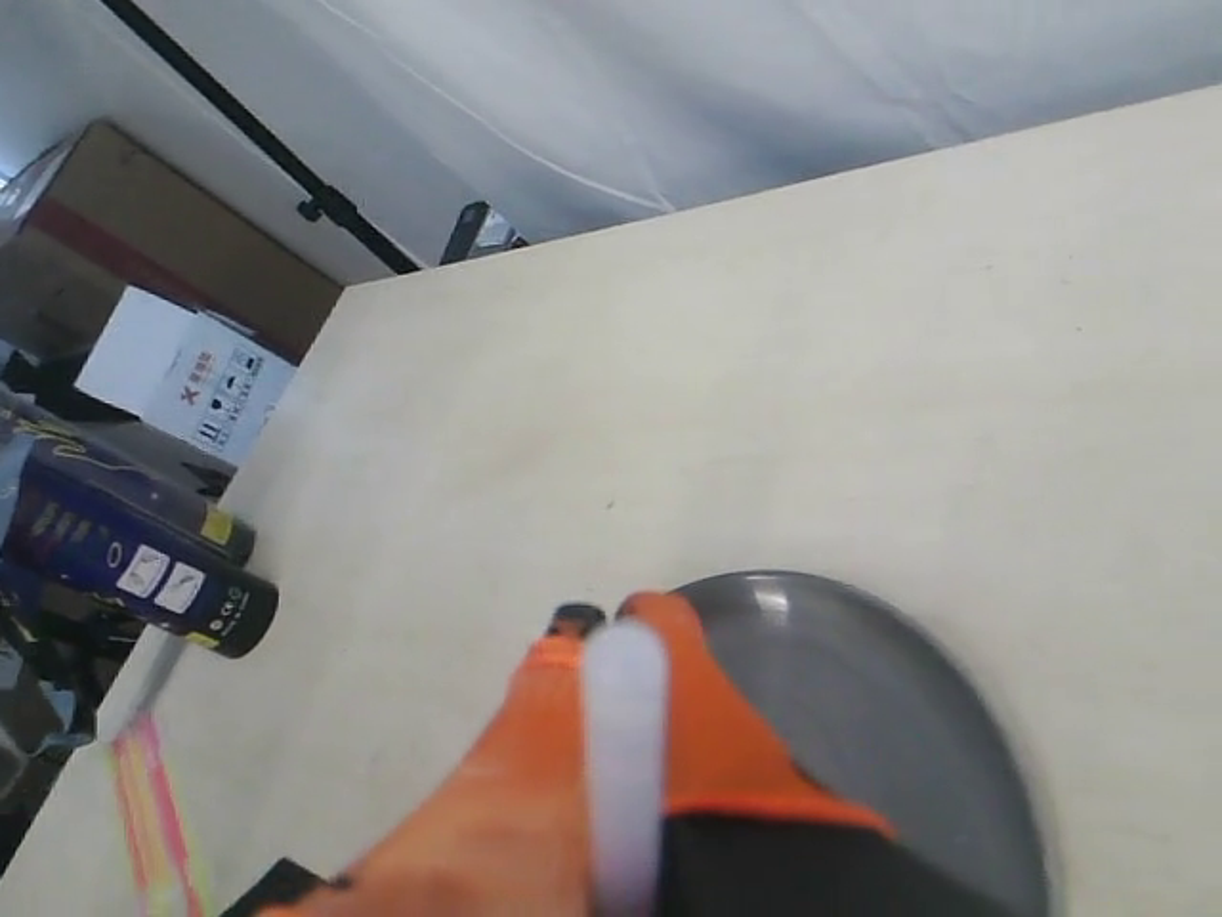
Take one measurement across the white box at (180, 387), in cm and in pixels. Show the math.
Physical size ≈ 21.0 cm
Edges: (157, 431), (217, 318)
Apparent size = √((217 − 157)² + (431 − 318)²) = 128 px
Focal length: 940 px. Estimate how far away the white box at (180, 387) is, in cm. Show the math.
Depth = focal length × physical size / apparent size = 940 × 21.0 / 128 = 154.2 cm
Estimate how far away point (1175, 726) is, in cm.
31.9
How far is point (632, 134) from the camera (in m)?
0.71
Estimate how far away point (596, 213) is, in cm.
81.6
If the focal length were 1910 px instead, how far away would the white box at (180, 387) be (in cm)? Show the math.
Depth = focal length × physical size / apparent size = 1910 × 21.0 / 128 = 313.4 cm
